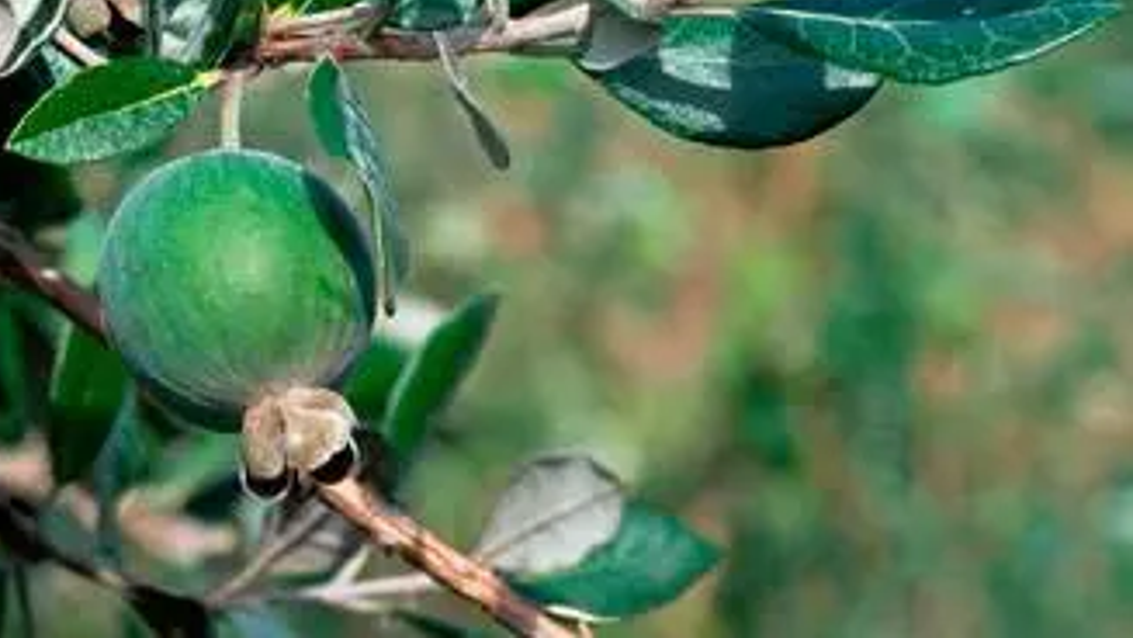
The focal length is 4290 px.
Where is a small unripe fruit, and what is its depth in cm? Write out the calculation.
Position in the image: (233, 282)
Edges: (102, 299), (372, 265)
Span in pixels = √((372 - 102)² + (299 - 265)²) = 272 px
Actual span ≈ 4.2 cm
Depth = focal length × actual span / span in pixels = 4290 × 4.2 / 272 = 66.2 cm
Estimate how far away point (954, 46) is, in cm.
66.6
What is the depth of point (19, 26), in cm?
69.2
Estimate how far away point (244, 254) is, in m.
0.658
